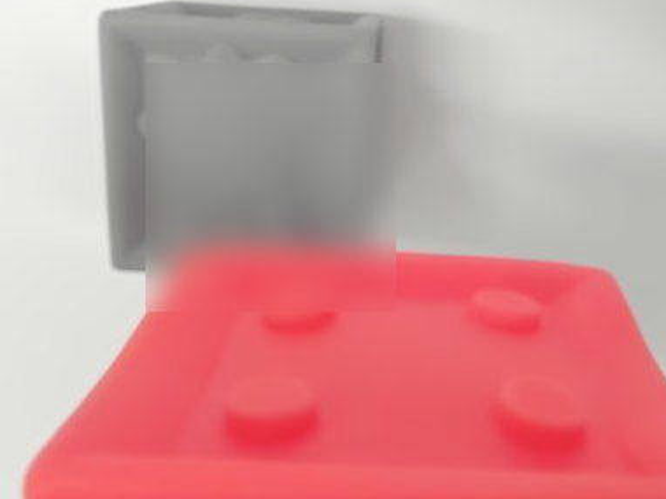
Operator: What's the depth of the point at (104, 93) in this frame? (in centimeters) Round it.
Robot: 19 cm.
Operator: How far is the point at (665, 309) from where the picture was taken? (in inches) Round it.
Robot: 10 in.
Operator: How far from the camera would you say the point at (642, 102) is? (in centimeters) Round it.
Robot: 23 cm.
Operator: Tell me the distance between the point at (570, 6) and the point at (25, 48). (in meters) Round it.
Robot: 0.14 m.
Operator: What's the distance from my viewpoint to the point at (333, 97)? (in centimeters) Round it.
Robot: 18 cm.
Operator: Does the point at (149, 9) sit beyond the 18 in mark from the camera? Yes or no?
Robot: No.
